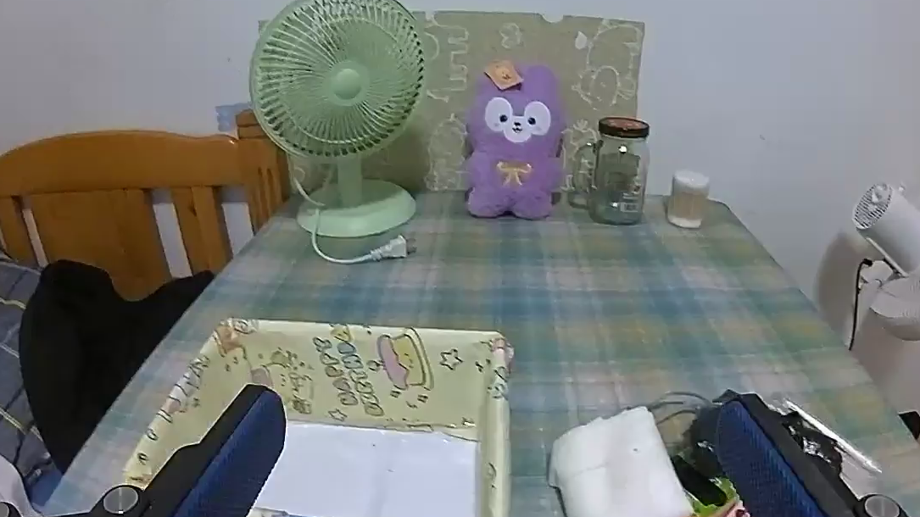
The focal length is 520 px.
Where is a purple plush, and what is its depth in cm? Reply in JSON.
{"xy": [513, 166], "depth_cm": 70.7}
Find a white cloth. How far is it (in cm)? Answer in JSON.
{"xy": [611, 472], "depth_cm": 29.7}
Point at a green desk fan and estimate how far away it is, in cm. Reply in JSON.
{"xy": [338, 67], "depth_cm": 54.5}
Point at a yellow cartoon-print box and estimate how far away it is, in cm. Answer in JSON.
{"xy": [371, 376], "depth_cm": 33.6}
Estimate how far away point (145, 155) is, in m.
0.76
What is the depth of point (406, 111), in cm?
62.5
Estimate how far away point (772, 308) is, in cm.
53.2
